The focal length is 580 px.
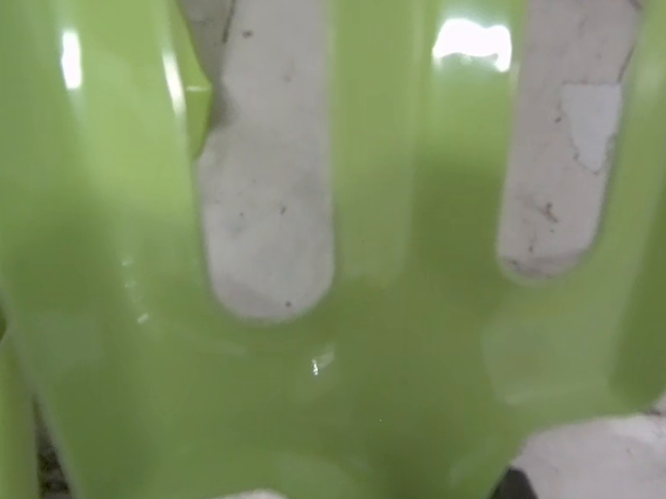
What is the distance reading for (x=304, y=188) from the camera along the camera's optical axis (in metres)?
0.106

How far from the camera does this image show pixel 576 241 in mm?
107

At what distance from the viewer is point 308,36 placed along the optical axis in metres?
0.099

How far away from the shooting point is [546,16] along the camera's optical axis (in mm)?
97

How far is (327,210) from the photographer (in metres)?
0.107

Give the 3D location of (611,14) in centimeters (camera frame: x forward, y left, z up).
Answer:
(9.7, -5.1, 4.0)

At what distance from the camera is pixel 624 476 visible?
0.386 feet

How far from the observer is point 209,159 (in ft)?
0.344

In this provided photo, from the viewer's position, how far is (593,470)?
118mm

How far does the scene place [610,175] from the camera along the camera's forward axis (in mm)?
102
